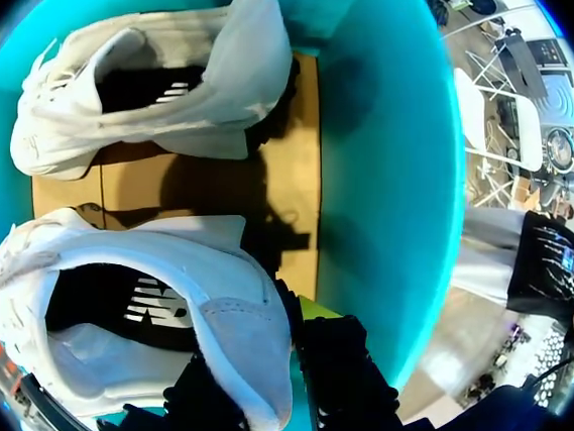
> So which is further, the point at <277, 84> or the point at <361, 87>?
point at <361, 87>
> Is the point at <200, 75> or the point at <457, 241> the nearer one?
point at <457, 241>
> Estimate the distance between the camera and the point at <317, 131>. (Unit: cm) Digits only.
17.9
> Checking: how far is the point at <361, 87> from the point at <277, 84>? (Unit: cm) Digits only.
5.7
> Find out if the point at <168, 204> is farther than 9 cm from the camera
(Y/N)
Y
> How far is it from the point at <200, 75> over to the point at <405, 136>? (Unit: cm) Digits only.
13.2
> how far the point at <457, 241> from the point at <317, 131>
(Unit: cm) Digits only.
14.9
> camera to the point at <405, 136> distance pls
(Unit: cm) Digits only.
8.1
